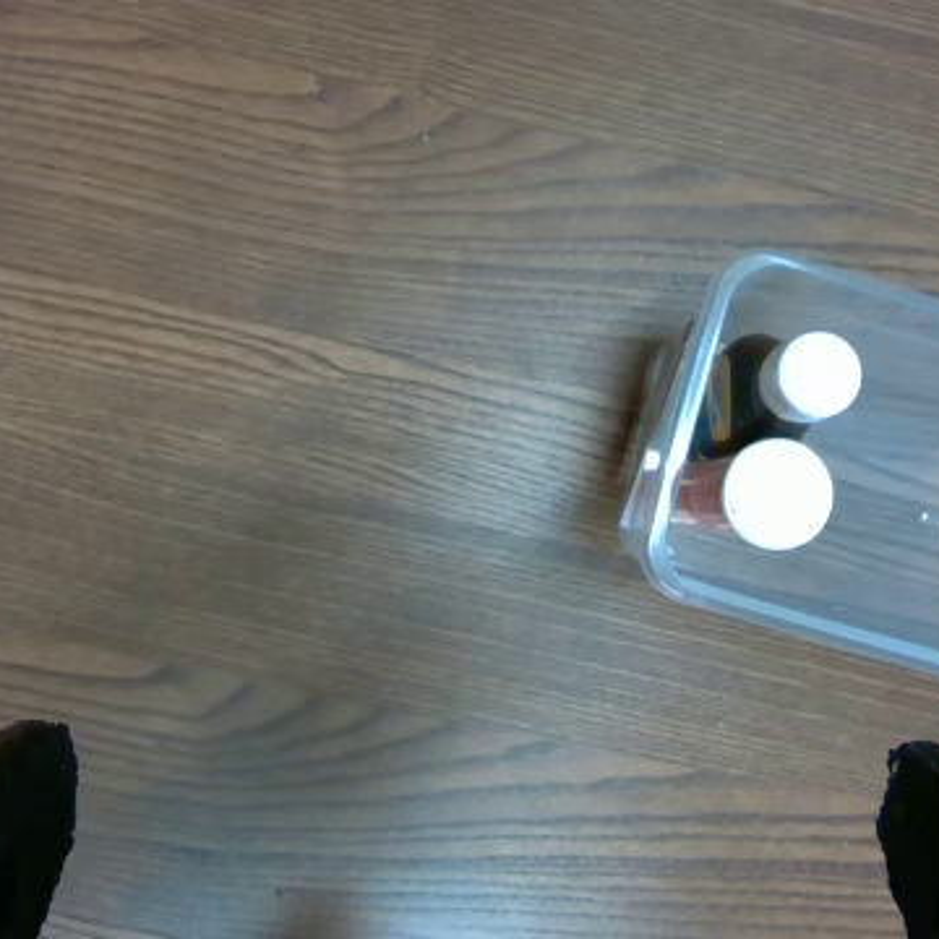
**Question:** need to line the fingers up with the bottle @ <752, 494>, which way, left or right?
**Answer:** Should be right.

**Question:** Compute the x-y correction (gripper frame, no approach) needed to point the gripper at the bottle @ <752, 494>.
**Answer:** The gripper should go 8.7 cm right and 5.1 cm down.

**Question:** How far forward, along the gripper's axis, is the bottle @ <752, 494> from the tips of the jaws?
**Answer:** Estimated 16.5 cm.

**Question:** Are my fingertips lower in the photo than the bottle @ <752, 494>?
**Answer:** Yes.

